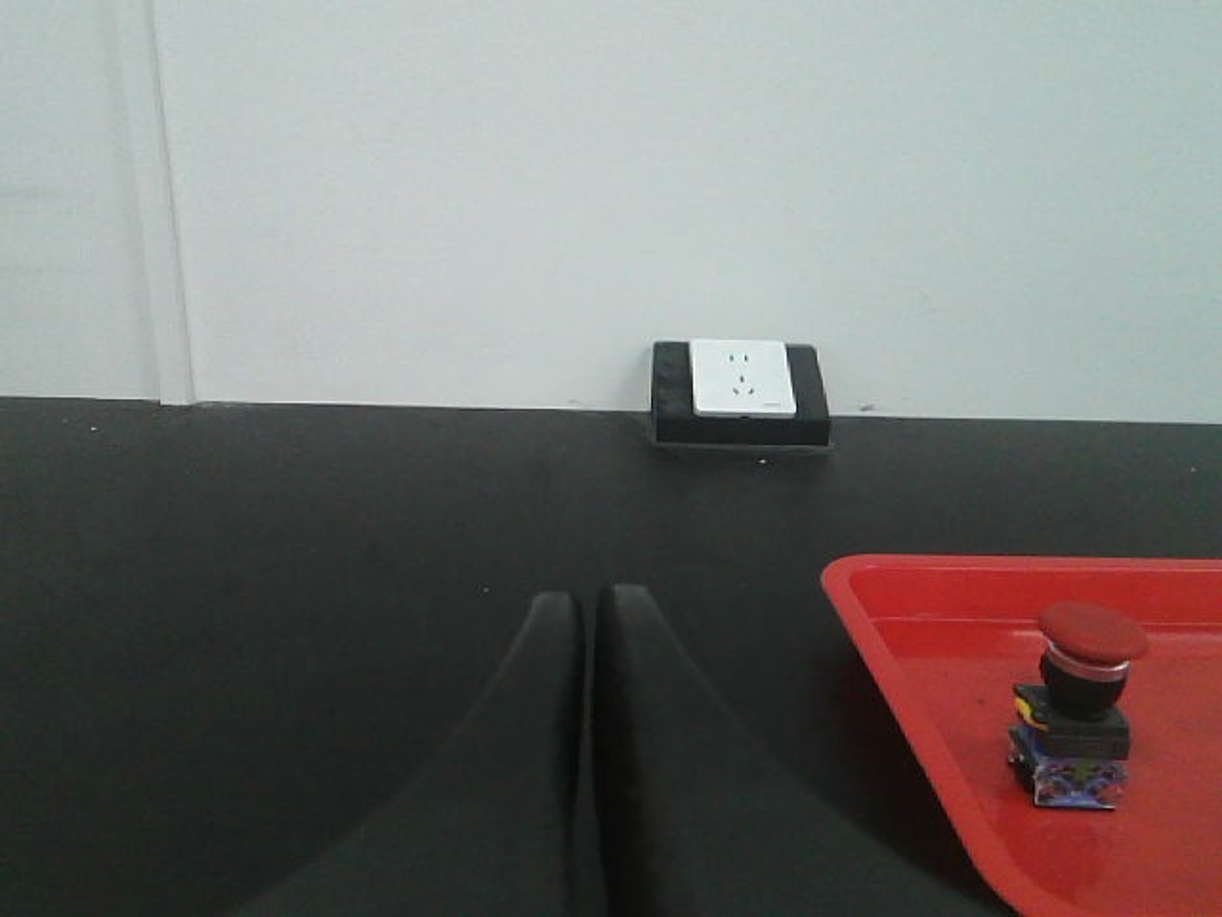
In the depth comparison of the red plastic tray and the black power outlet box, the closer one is the red plastic tray.
